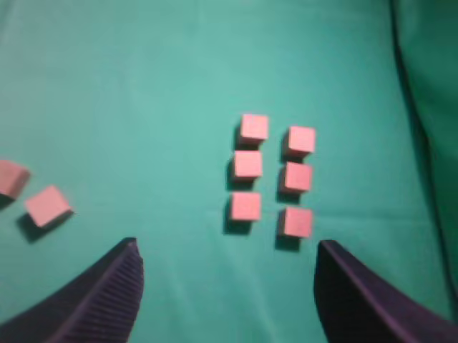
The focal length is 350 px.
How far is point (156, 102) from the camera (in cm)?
43.9
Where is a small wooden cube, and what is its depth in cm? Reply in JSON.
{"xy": [299, 142], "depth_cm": 42.3}
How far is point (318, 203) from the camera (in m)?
0.44
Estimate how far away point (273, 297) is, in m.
0.39
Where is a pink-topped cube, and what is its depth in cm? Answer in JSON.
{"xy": [48, 206], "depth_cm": 35.0}
